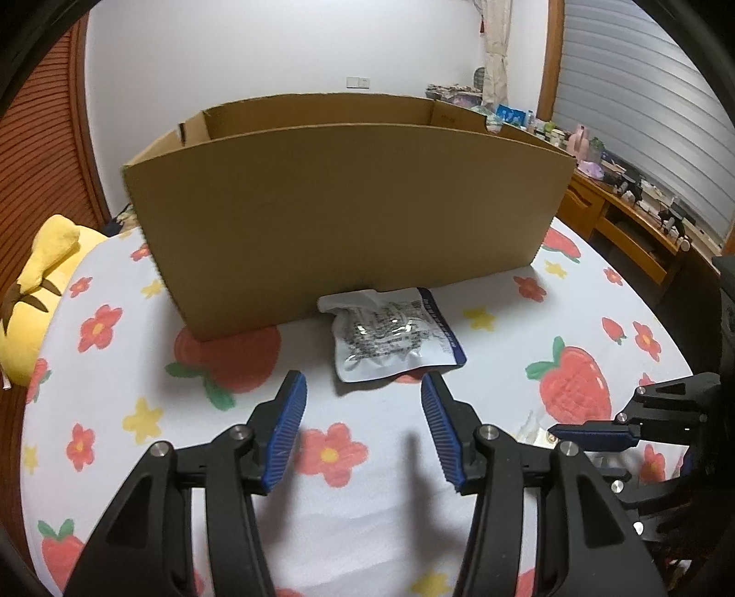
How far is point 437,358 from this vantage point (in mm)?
153

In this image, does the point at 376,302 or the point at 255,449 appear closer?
the point at 255,449

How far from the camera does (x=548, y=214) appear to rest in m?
0.192

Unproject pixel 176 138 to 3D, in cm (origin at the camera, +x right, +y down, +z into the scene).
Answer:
(-13.0, -11.3, 13.6)

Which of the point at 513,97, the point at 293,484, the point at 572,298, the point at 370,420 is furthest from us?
the point at 513,97

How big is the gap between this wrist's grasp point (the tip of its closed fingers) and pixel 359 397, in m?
0.021

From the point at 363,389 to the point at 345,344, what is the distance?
0.088 feet

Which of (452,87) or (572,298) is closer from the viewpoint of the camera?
(572,298)

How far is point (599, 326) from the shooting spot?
19.4 cm

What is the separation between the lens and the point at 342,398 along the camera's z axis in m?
0.143

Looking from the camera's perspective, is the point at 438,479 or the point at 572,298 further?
the point at 572,298

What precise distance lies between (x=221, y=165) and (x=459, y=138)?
0.110 m

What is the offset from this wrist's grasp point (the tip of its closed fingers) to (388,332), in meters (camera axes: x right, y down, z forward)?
(0.013, -0.019, 0.025)

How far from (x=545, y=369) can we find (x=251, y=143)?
0.211 metres

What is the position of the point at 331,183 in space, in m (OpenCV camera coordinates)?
(-0.015, -0.053, 0.116)

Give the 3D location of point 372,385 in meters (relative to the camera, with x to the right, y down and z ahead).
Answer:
(0.004, 0.044, 0.150)

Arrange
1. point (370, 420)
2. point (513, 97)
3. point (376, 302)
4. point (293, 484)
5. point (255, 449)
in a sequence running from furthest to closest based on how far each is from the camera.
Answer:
1. point (513, 97)
2. point (376, 302)
3. point (370, 420)
4. point (293, 484)
5. point (255, 449)

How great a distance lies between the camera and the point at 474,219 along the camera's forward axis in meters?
0.166

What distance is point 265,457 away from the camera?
66 millimetres

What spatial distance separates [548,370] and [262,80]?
6.549 ft

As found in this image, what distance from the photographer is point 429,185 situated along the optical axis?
135 mm

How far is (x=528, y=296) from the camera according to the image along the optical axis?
0.212m

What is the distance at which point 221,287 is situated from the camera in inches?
5.30

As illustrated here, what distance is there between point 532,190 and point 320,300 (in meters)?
0.165

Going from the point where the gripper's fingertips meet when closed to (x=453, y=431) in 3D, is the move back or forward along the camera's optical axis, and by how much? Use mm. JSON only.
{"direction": "back", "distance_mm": 55}

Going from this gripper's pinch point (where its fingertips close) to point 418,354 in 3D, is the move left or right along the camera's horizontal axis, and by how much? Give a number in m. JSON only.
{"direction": "right", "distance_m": 0.029}

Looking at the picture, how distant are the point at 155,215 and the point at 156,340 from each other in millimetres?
104
